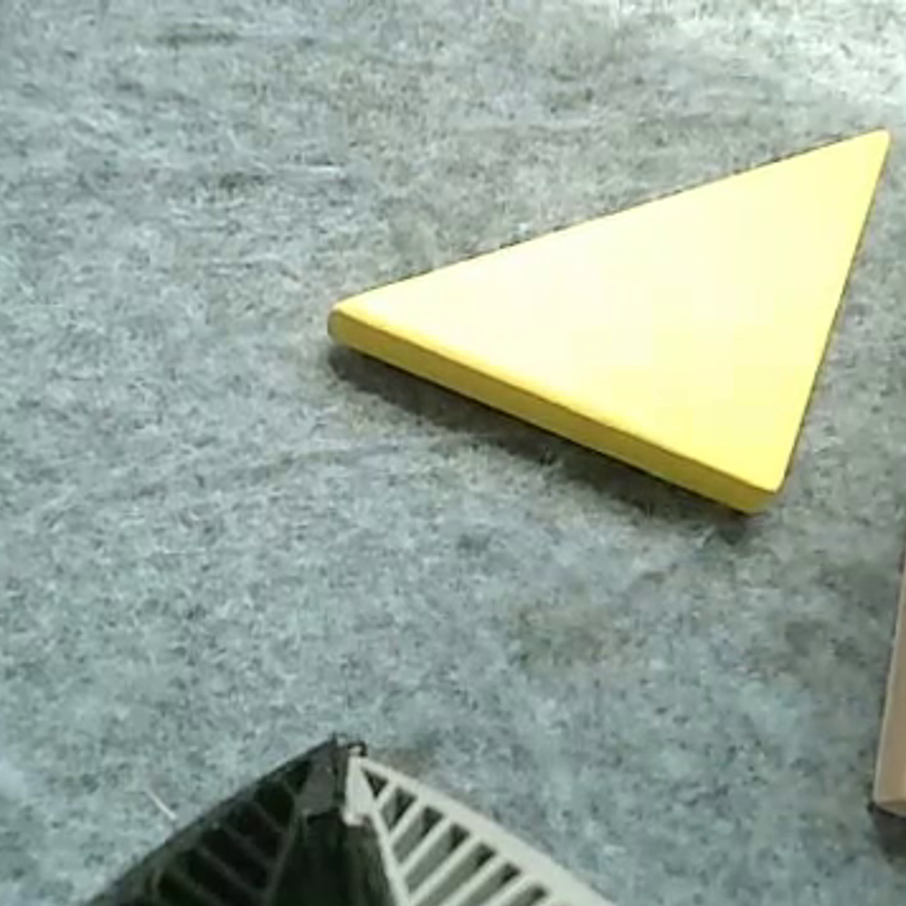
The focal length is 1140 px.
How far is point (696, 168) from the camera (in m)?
0.185
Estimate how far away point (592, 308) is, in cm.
16.5
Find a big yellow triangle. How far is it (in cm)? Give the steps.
Location: (653, 331)
Endpoints: (604, 219), (689, 488)
Size in pixels = √((689 − 604)² + (488 − 219)²) = 282 px
Actual size ≈ 4.2 cm
Distance = focal length × actual size ÷ size in pixels = 1140 × 4.2 ÷ 282 = 17.0 cm
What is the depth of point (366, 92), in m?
0.182
